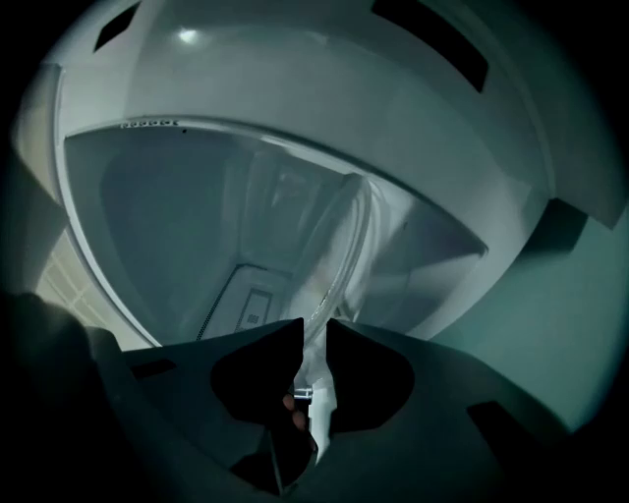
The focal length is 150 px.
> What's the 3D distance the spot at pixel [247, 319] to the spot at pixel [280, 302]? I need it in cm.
8.8
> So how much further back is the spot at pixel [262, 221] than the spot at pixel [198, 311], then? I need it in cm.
10.0
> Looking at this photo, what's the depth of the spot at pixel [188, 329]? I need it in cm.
17.9
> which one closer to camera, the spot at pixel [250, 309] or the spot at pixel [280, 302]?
spot at pixel [250, 309]
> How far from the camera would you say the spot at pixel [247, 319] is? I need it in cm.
27.4
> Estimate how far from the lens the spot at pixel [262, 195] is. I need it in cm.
27.9
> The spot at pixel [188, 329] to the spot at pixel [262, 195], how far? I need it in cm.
27.5
